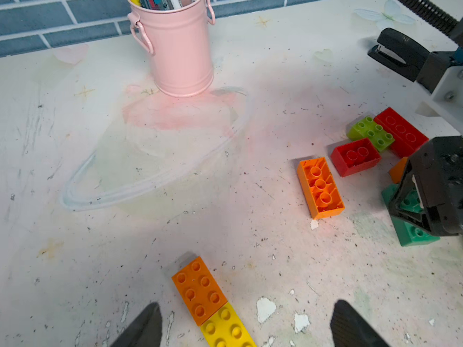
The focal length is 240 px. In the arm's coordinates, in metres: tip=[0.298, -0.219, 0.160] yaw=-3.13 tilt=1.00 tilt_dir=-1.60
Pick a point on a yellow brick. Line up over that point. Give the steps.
Yellow brick: at (231, 339)
Where the gripper would land: (237, 312)
Error right in the picture ~ -0.005 m
Error up in the picture ~ -0.020 m
Picture right, in the arm's axes = (cos(yaw), sin(yaw)) = (cos(-3.13), sin(-3.13)) = (-1.000, -0.012)
Picture up, in the arm's axes = (-sin(yaw), cos(yaw)) = (0.012, -1.000)
Move = error right * picture right + error up * picture up = -0.005 * (-1.000, -0.012) + (-0.020) * (0.012, -1.000) = (0.005, 0.020) m
Target = tip + move = (0.298, -0.219) + (0.005, 0.020) = (0.303, -0.199) m
Length of the move = sqrt(0.005**2 + 0.020**2) = 0.021 m
Lined up before moving (within 0.02 m)? 0.021 >= 0.02, so no
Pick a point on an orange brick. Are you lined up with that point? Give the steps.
Orange brick: at (198, 288)
Where the gripper would land: (237, 312)
Error right in the picture ~ -0.037 m
Error up in the picture ~ 0.018 m
Picture right, in the arm's axes = (cos(yaw), sin(yaw)) = (cos(-3.13), sin(-3.13)) = (-1.000, -0.012)
Picture up, in the arm's axes = (-sin(yaw), cos(yaw)) = (0.012, -1.000)
Move = error right * picture right + error up * picture up = -0.037 * (-1.000, -0.012) + 0.018 * (0.012, -1.000) = (0.037, -0.018) m
Target = tip + move = (0.298, -0.219) + (0.037, -0.018) = (0.335, -0.237) m
Length of the move = sqrt(0.037**2 + (-0.018)**2) = 0.041 m
Lined up (within 0.02 m)? 0.041 >= 0.02, so no
